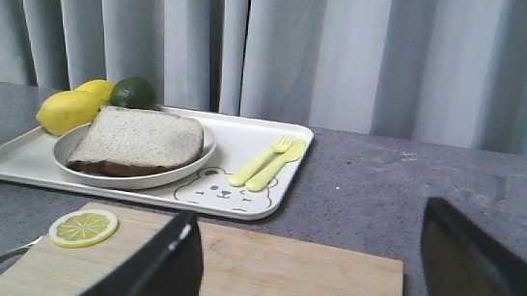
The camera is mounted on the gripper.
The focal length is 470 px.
the bare wooden cutting board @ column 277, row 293 distance from fingertips: 30.0 cm
